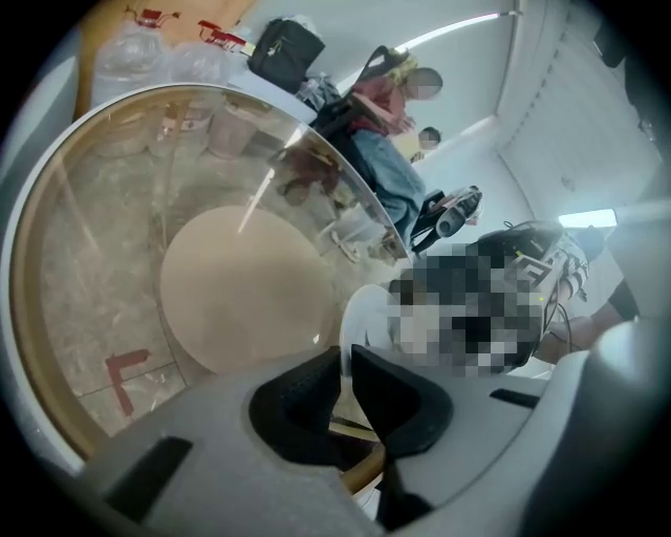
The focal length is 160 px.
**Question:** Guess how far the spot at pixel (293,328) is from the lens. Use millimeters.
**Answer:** 379 millimeters

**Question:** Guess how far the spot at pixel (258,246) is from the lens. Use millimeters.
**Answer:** 398 millimeters

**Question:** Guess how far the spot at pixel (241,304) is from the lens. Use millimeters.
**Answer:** 312 millimeters

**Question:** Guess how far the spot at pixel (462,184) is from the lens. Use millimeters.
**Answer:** 2434 millimeters

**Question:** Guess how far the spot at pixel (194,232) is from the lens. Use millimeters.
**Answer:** 277 millimeters

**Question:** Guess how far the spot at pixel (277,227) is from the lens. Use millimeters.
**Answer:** 472 millimeters

